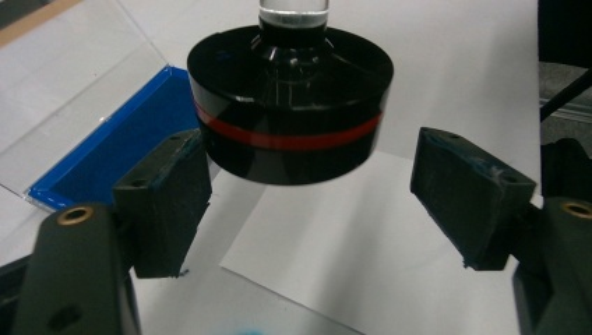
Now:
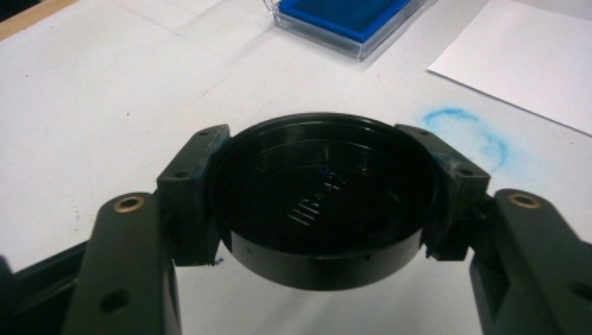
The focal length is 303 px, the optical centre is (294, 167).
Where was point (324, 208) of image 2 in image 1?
out of view
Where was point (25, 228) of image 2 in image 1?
out of view
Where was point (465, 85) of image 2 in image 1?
[265, 284]
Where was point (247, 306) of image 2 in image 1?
out of view
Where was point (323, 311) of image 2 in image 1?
out of view
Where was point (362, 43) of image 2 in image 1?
hidden
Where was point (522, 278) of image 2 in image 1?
on the gripper
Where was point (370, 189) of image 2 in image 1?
out of view
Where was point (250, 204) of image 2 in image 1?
out of view
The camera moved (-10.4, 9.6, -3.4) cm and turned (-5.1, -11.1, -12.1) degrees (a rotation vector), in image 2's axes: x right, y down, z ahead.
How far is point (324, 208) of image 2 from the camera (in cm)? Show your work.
Same point in image 1: out of view, so can't triangulate
Estimated depth ≈ 8.9 cm
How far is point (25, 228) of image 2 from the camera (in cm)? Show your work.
Same point in image 1: out of view, so can't triangulate
Estimated depth ≈ 16.9 cm
